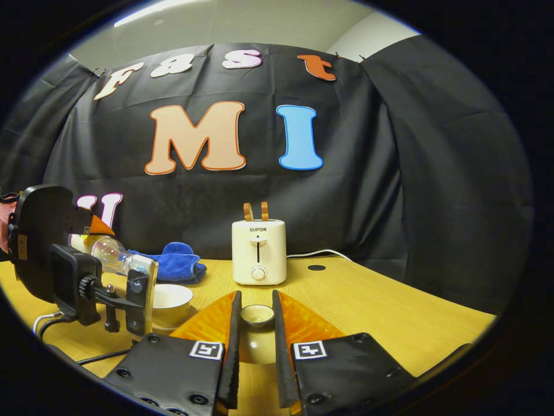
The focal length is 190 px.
Quick sanity check: the point at [337, 260] more than 1 meter out from the camera? (yes/no) Answer: no
How far from the camera would you say the point at [104, 184] is (metres)? Answer: 0.536
How far into the scene is the point at [345, 226], counting from the camera (metres)? Answer: 0.687
How much is the distance from the point at [104, 184] to the point at [337, 260] (metres)? Answer: 1.021
how far is the point at [362, 260] from the point at [136, 137] in real life
Answer in metres. Answer: 1.113
Range to the point at [157, 228] (metres)? Answer: 0.595
How much deeper does the point at [362, 260] sit in the image than the point at [156, 182] (metres)? Answer: 0.145
